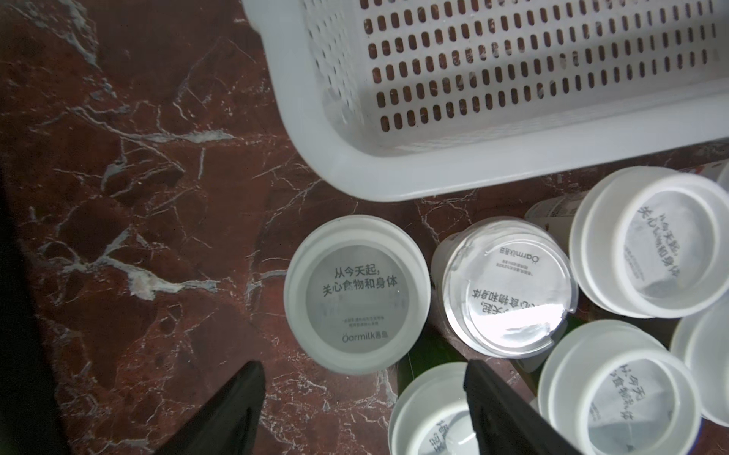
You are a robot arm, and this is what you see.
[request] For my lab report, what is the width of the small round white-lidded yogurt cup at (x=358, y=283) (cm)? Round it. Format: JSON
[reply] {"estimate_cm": 7}
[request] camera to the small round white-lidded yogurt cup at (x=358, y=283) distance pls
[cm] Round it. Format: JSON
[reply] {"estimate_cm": 13}
